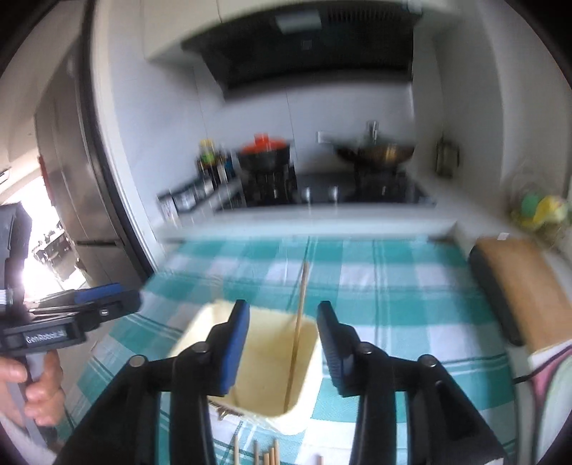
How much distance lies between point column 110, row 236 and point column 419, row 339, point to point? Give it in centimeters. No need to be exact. 117
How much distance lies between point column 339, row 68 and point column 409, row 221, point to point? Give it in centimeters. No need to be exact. 71
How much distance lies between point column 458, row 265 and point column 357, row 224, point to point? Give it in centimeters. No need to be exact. 29
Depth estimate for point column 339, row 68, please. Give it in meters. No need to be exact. 0.68
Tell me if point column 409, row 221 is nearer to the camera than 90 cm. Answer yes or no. yes
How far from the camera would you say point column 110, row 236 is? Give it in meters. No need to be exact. 0.80
